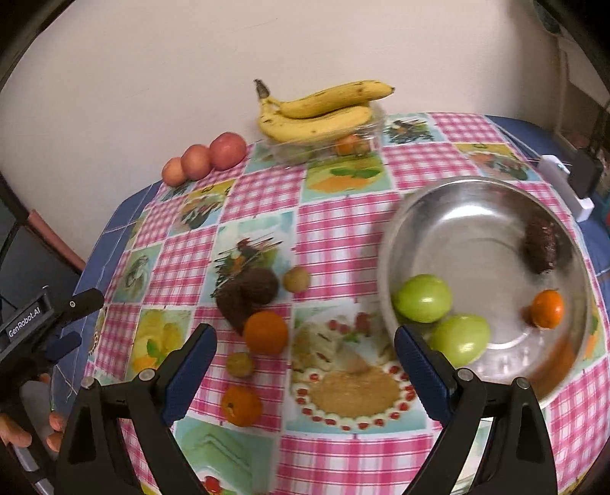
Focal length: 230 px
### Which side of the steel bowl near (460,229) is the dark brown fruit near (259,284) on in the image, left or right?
left

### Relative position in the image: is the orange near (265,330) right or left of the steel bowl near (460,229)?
left

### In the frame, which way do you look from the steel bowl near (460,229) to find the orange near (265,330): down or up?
down

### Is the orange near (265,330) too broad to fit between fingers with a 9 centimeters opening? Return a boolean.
false

